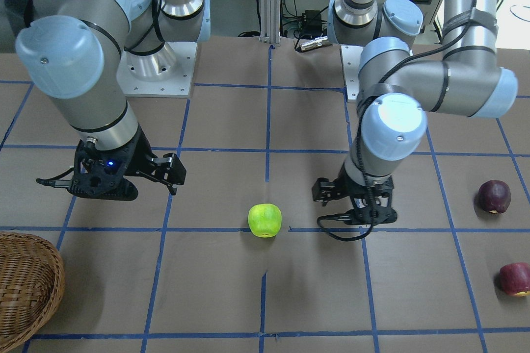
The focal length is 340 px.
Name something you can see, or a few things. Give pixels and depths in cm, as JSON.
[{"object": "dark red apple", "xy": [495, 197], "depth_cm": 85.9}, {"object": "aluminium frame post", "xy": [270, 10], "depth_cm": 109.0}, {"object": "bright red apple", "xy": [516, 279], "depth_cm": 75.5}]
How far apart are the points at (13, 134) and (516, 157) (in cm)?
143.4
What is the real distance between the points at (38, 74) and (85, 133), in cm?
9.5
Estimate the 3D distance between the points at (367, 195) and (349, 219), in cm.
9.1
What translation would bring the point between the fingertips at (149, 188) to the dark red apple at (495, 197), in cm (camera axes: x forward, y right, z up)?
23.2, 77.3, -3.0
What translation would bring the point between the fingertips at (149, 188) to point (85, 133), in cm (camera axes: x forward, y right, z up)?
-19.9, 0.4, 7.5
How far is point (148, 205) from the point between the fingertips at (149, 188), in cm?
26.9
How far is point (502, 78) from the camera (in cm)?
116.3
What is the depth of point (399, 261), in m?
0.83
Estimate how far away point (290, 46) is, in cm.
118.2
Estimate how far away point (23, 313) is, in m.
0.72
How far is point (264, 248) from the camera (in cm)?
82.8
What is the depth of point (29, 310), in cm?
72.1
